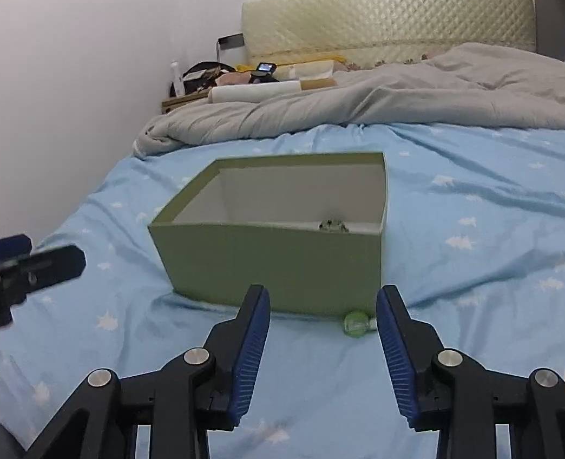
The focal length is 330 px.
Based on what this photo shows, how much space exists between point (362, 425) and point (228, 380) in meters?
0.199

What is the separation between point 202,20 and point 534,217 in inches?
83.89

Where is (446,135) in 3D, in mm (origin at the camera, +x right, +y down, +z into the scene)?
(367, -210, 663)

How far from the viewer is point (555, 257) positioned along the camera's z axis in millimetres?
302

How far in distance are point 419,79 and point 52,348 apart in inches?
41.58

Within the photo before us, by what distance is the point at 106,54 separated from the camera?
1.244 meters

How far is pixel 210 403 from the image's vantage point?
0.226 ft

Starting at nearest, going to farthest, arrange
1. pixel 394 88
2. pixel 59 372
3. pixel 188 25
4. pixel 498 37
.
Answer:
pixel 59 372 < pixel 394 88 < pixel 498 37 < pixel 188 25

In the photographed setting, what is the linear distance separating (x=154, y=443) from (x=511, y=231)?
0.461m

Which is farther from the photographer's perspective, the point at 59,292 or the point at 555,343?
the point at 59,292

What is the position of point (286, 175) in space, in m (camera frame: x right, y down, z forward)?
(0.005, -0.074, 0.453)

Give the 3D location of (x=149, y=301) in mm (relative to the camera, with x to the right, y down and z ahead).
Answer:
(-169, 91, 391)

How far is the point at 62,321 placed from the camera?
38.4 cm

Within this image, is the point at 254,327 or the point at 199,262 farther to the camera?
the point at 199,262

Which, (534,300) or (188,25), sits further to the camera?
(188,25)

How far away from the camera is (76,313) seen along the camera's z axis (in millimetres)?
394

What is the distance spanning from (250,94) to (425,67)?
72.8 cm

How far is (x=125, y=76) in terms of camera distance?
4.605ft

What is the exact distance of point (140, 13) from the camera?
1.416m

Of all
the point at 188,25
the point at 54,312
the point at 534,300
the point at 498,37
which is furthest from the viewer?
the point at 188,25

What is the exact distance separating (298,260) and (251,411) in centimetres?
14.3

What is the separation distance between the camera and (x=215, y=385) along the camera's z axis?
7.5 cm

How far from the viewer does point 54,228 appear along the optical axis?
1064mm
